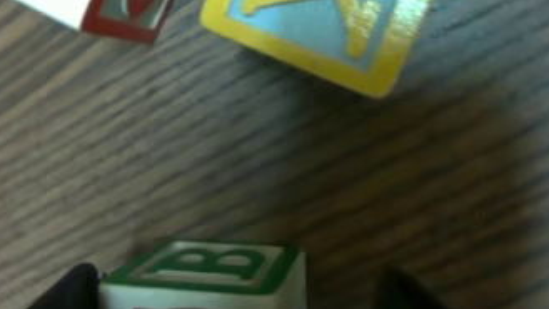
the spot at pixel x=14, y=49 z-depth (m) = 0.12
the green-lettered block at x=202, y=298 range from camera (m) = 0.08
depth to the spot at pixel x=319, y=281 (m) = 0.11
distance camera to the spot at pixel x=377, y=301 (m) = 0.10
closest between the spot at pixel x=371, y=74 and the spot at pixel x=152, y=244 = spot at pixel x=371, y=74
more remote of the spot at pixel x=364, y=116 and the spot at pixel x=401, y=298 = spot at pixel x=364, y=116
